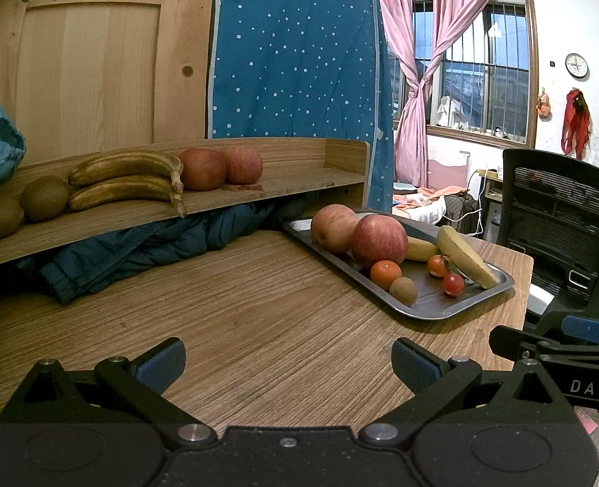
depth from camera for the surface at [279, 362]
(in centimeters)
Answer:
roughly 21.6 centimeters
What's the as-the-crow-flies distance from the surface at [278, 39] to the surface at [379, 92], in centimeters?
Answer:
roughly 30.7 centimeters
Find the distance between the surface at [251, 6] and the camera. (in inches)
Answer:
roughly 17.5 inches
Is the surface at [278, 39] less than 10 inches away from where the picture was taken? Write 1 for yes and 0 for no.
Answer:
0
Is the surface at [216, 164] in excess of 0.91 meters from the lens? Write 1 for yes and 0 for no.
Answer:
0
